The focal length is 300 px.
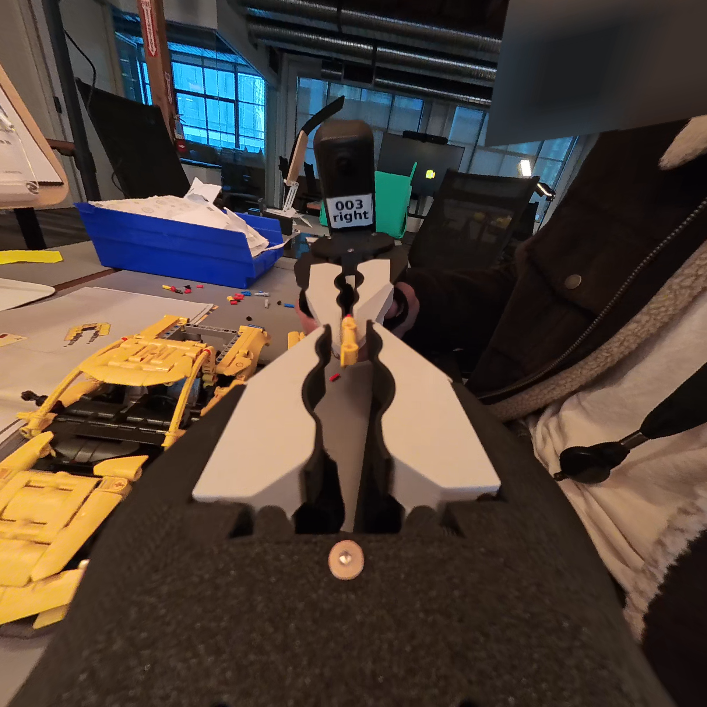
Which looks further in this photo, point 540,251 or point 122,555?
point 540,251

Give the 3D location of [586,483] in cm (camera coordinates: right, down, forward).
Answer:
(19.1, 10.6, 24.3)

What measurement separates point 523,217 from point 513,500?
250.9 centimetres

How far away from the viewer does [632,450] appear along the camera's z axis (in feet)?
0.746

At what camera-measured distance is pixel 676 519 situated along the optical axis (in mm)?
151

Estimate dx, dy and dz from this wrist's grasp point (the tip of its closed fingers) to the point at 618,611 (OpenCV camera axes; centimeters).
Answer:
(4.2, 5.6, -10.5)

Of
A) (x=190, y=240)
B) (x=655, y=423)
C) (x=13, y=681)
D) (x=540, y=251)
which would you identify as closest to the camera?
(x=13, y=681)

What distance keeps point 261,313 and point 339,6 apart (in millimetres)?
5744

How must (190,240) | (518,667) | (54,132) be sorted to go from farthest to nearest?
(54,132) > (190,240) > (518,667)

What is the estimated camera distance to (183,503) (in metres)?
0.062

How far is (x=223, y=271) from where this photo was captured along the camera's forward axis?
52.7 centimetres

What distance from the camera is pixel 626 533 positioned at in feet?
0.686

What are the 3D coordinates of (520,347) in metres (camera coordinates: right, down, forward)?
(0.185, -0.007, 0.328)

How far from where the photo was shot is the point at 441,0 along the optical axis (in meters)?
3.668

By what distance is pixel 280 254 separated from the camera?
682 millimetres

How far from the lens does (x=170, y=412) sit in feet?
0.690

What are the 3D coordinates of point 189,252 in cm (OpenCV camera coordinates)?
(-28.2, -17.5, 51.1)

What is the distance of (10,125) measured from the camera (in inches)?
13.65

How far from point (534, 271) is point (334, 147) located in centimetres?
23.7

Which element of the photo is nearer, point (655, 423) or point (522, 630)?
point (522, 630)

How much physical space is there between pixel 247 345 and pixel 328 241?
126 millimetres

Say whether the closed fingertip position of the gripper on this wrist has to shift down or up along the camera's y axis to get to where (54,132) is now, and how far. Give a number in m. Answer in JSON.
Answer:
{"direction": "up", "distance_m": 2.659}

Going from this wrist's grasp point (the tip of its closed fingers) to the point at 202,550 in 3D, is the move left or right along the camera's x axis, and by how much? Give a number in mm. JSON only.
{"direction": "left", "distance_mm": 28}

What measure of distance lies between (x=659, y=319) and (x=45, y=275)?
761 millimetres

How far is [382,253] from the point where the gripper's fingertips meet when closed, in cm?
11.5

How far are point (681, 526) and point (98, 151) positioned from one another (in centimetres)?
586.3

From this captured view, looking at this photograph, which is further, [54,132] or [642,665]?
[54,132]
